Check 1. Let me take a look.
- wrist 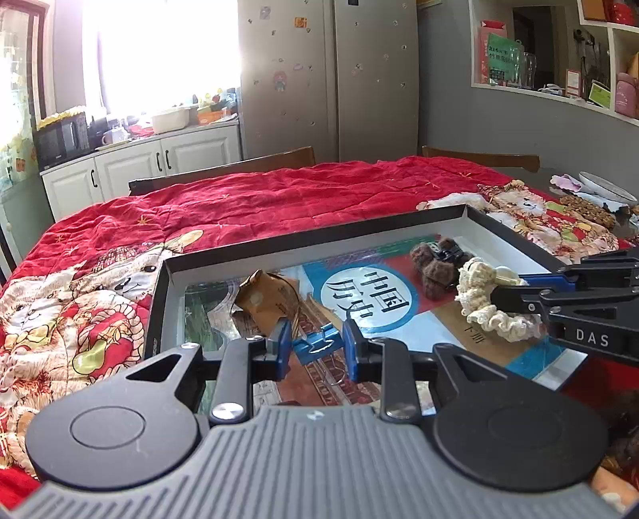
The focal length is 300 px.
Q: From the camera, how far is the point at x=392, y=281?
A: Maybe 9.6 in.
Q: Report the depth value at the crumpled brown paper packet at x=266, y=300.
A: Close to 7.1 in.
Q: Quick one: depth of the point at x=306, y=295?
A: Its depth is about 9.1 in.
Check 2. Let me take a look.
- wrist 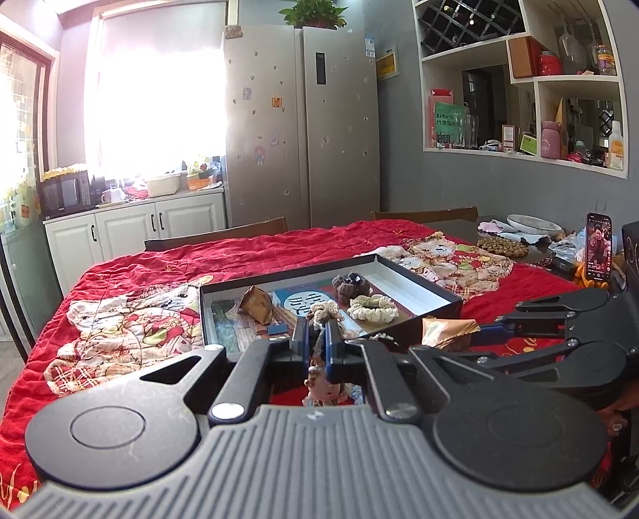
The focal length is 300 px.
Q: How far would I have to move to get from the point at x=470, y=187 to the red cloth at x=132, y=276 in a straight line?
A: Straight line: 52.4 in.
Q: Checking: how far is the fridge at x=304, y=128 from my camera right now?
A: The depth is 60.2 in.
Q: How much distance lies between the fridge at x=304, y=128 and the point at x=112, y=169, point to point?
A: About 62.5 in.
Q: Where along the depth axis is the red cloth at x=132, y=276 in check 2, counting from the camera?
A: About 21.7 in.
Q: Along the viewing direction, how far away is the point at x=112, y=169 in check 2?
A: Depth: 74.1 in.
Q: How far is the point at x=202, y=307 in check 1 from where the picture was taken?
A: Approximately 8.6 in.
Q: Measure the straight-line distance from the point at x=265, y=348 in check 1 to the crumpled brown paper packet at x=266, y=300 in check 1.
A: I'd say 3.0 in.
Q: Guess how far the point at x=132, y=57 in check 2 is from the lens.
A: Close to 64.4 in.
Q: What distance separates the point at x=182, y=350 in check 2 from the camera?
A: 13.1 in, roughly.
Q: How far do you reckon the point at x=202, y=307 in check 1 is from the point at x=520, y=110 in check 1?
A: Somewhere around 49.5 in.
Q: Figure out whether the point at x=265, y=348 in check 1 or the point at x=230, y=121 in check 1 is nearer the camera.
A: The point at x=265, y=348 in check 1 is closer to the camera.
